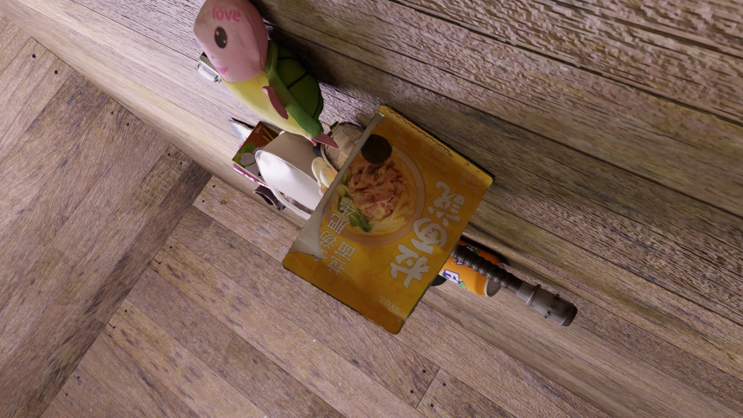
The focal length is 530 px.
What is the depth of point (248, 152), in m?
1.238
